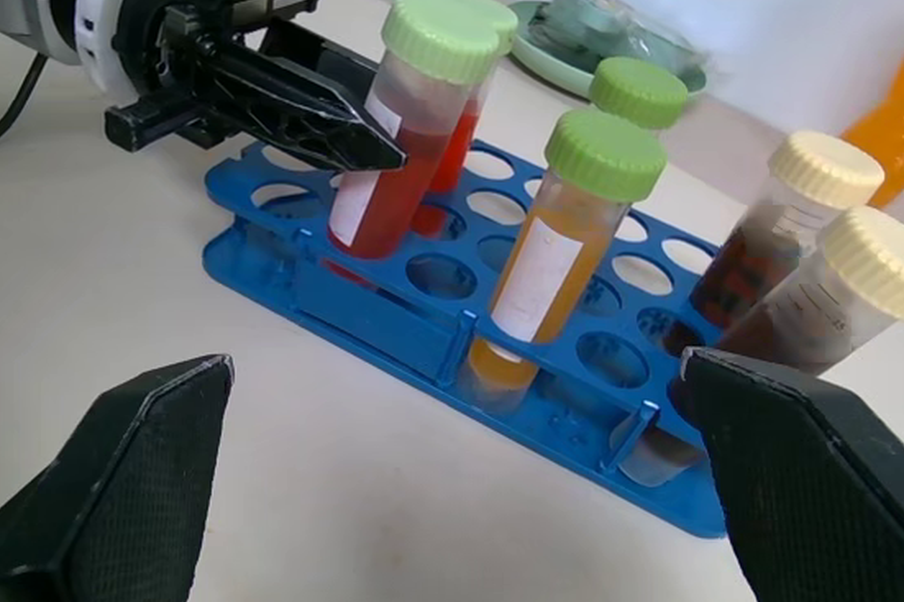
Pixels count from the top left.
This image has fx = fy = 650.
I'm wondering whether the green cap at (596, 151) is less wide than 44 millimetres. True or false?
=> true
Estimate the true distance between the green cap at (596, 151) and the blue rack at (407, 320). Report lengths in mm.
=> About 93 millimetres.
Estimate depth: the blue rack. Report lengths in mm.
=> That's 243 millimetres.
